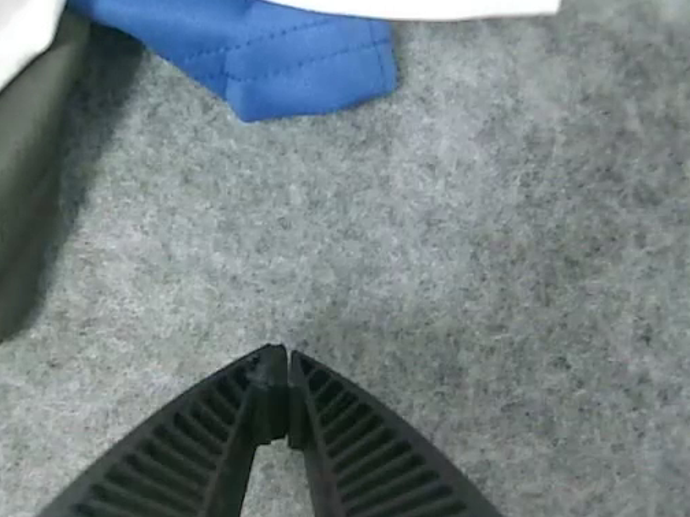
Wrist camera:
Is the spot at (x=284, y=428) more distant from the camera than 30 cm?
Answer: no
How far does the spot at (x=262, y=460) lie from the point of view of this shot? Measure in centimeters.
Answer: 13.4
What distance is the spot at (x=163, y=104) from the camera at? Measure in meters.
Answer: 0.142
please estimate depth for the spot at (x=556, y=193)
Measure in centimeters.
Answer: 14.2
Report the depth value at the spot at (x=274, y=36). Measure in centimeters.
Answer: 13.3
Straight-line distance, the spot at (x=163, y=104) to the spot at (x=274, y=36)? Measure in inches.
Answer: 1.2
